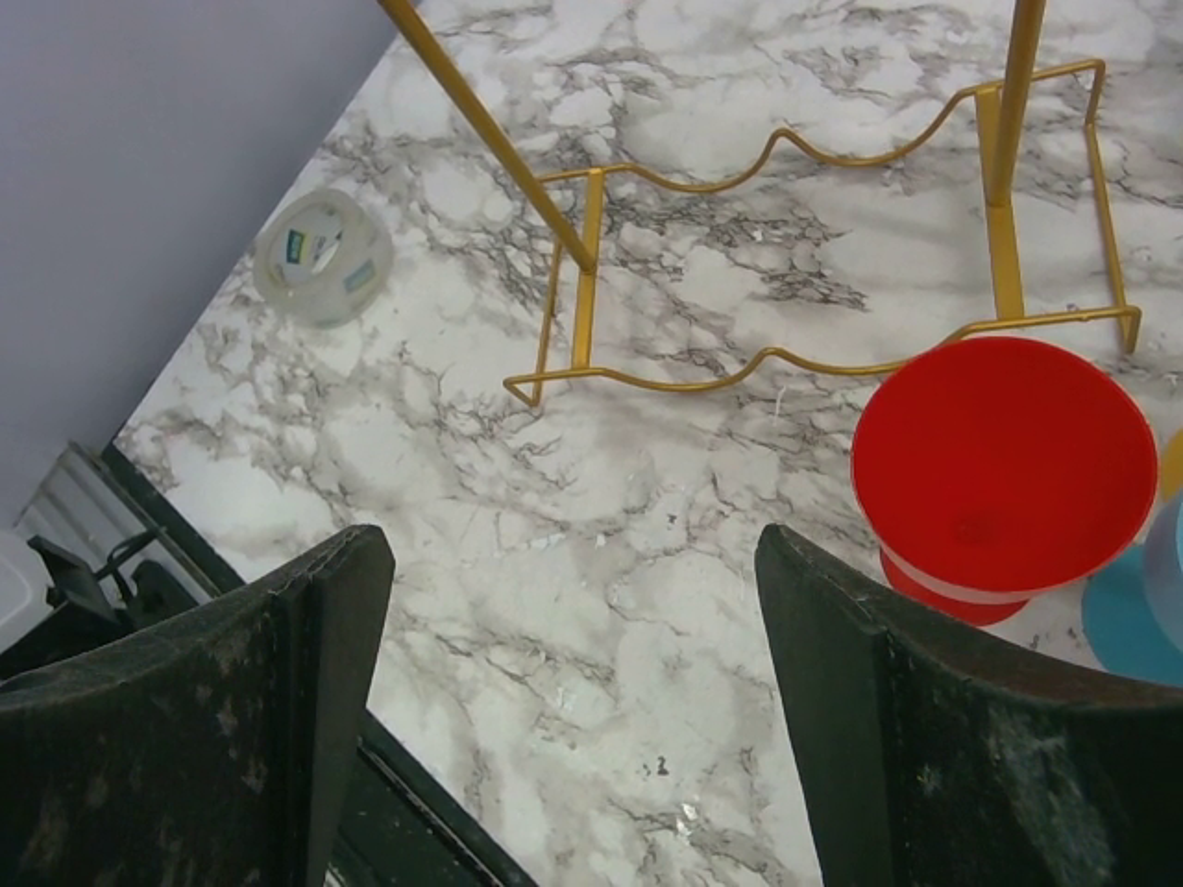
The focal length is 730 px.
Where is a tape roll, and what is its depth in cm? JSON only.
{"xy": [322, 257], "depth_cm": 58.9}
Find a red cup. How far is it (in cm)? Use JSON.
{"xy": [1004, 462], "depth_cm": 27.1}
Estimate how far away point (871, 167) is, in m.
0.460
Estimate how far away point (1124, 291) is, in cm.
37.8
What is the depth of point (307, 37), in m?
0.693
